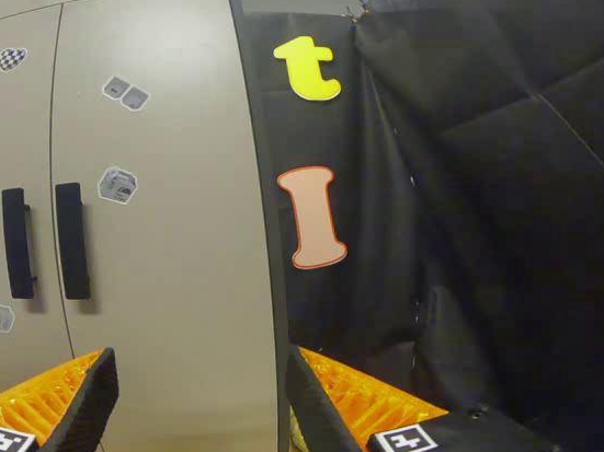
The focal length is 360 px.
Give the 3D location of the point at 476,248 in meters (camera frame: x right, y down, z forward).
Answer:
(0.429, 0.067, 0.777)

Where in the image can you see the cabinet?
(95, 208)

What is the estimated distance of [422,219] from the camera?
995 millimetres

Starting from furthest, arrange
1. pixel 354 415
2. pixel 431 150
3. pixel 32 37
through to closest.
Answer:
pixel 431 150, pixel 32 37, pixel 354 415

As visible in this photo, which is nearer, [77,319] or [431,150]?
[77,319]

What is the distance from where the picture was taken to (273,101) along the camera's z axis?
1086 millimetres

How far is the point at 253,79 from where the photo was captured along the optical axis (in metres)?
0.407

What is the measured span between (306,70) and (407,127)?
41.1 centimetres

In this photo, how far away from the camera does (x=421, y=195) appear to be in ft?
3.183

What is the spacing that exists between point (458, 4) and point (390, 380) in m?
1.106

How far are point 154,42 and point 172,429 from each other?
1.972 feet

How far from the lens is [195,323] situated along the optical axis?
1.268 ft

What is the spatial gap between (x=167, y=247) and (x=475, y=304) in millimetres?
758

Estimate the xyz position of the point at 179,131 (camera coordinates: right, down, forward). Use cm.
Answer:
(-14.2, -12.8, 38.4)

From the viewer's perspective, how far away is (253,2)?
1.059 m

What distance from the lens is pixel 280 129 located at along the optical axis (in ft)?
3.596

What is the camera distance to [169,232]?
379 mm

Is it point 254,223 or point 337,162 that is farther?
point 337,162
